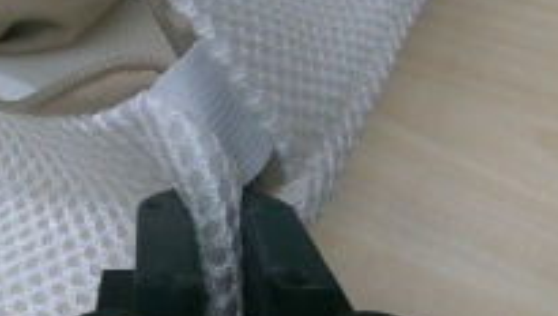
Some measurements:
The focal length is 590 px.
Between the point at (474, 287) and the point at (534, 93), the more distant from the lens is the point at (534, 93).
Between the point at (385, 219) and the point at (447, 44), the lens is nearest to the point at (385, 219).
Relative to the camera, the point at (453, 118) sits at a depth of 24.2 centimetres.
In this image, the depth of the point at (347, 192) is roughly 22.7 centimetres.
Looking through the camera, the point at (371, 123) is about 24.0 centimetres away.
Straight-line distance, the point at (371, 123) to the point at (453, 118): 3.0 centimetres.
